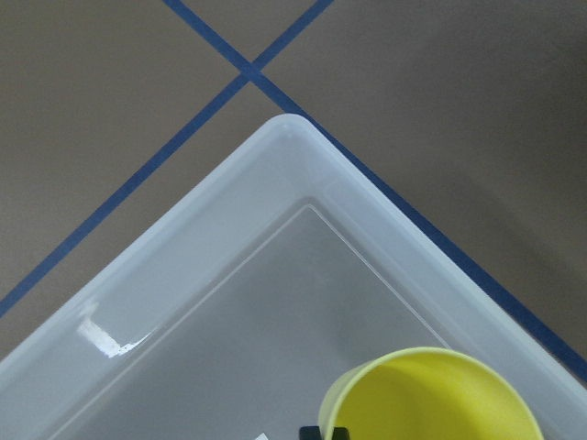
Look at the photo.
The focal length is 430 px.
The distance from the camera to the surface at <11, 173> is 32.9 cm.
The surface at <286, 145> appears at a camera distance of 21.7 cm.
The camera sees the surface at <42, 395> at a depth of 25.0 cm.
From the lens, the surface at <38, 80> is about 34.4 cm away.
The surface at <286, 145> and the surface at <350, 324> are 12.3 cm apart.
